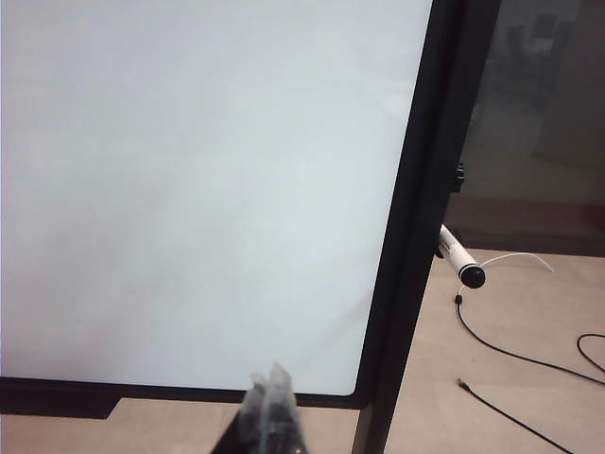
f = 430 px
How big is the depth gap between the spot at pixel (344, 412) and the pen at (458, 253)?
Options: 20 in | 35 in
35 in
How big is the depth gap between the spot at pixel (488, 418) and the spot at pixel (177, 363)?
Options: 68 in | 33 in | 141 in
33 in
How big is the depth gap between the spot at pixel (565, 231) and the spot at pixel (142, 256)?
Options: 34 in | 70 in | 147 in
70 in
Tell me the distance from the viewpoint to the spot at pixel (361, 167).
Options: 3 in | 12 in | 6 in
12 in
What is the Euclidean distance between the spot at pixel (344, 412) and the pen at (458, 253)?
Options: 74 in | 40 in
40 in
Depth reading at the spot at pixel (398, 264)?
Options: 13 in | 22 in
13 in
